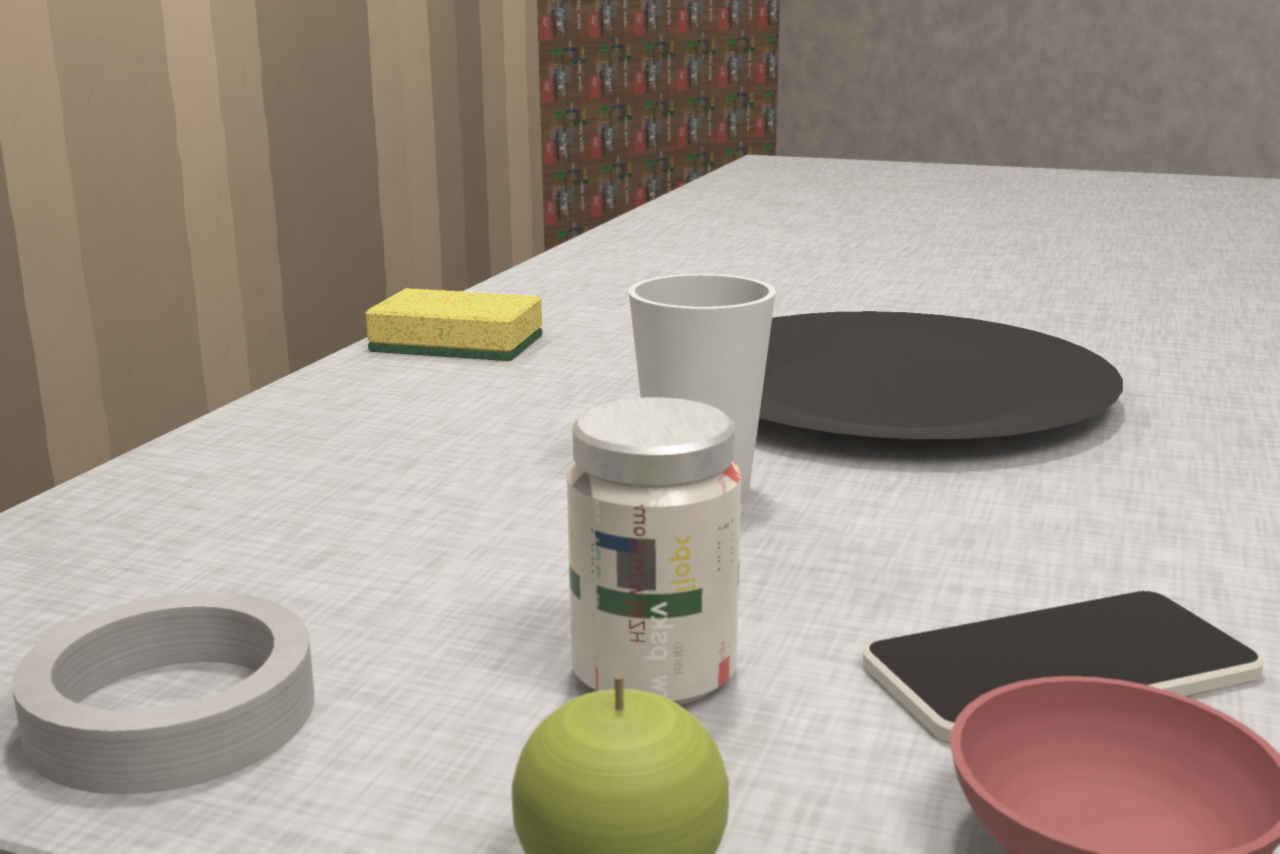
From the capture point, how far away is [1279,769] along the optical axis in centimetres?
40.1

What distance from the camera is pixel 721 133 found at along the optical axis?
4.938 meters

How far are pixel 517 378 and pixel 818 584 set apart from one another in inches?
13.52

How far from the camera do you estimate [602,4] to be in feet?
14.590

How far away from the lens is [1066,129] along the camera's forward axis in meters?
4.204

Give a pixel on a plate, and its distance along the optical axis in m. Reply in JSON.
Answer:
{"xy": [928, 376], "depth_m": 0.866}

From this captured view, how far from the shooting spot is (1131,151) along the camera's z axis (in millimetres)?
4057

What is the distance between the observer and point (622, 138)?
4641 mm

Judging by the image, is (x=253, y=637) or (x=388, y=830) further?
(x=253, y=637)

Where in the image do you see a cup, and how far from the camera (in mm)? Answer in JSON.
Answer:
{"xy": [706, 347], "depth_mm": 634}

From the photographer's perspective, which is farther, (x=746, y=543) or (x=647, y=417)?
(x=746, y=543)

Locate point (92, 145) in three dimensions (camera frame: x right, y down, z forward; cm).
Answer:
(-45.4, -23.3, 112.9)

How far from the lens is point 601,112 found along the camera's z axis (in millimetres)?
4554

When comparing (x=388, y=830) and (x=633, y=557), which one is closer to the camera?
(x=388, y=830)

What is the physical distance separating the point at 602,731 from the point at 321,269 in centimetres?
116.6

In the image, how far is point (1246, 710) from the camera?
0.492 metres

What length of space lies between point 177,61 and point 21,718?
0.891m

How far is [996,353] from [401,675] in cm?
51.8

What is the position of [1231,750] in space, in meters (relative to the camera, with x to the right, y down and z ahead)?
(0.184, 0.101, 0.423)
